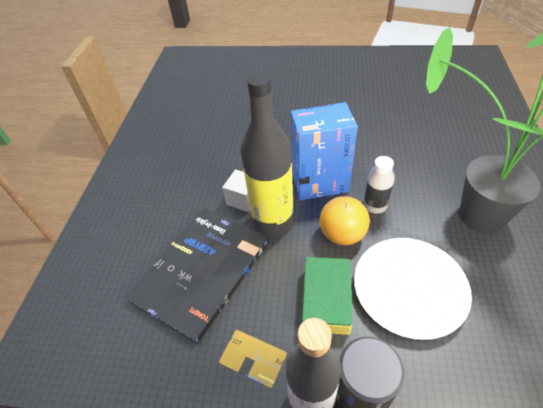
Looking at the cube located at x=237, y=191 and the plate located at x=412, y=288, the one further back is the cube.
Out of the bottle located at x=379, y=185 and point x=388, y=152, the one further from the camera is point x=388, y=152.
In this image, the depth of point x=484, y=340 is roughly 57.1 cm.
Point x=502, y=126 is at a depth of 86.5 cm.
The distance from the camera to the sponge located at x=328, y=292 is 59.4 cm.
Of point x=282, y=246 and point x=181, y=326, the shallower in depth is point x=181, y=326.
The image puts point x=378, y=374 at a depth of 44.6 cm.
